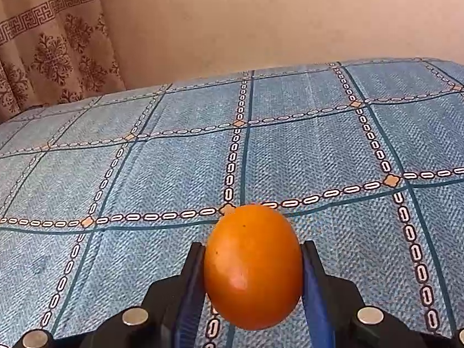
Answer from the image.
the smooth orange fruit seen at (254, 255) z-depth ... 4.0 inches
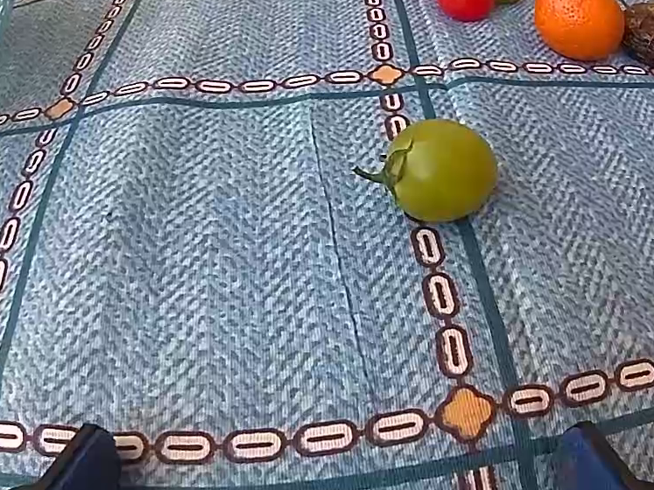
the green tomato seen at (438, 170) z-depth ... 5.2 inches
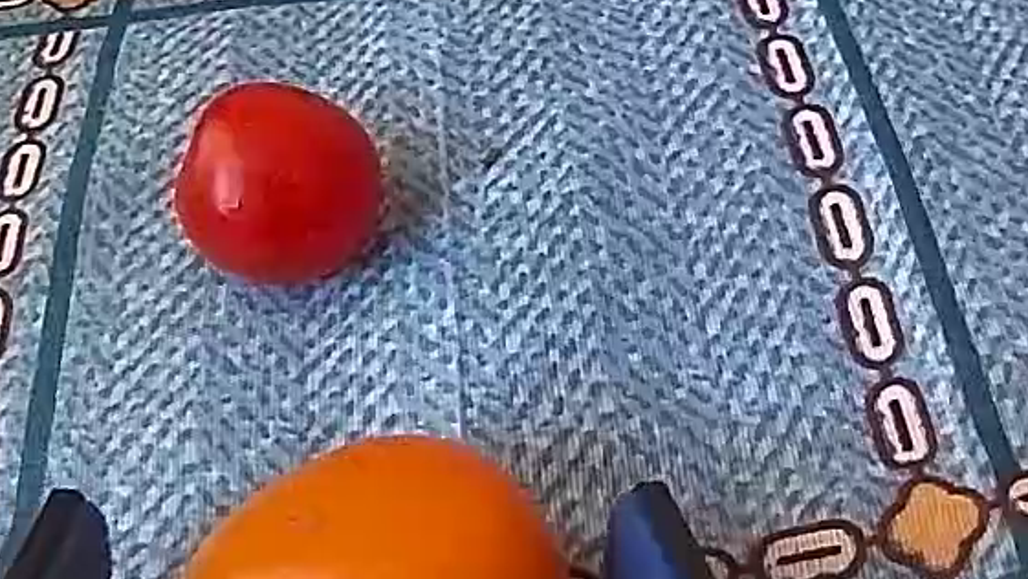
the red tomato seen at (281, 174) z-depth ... 5.9 inches
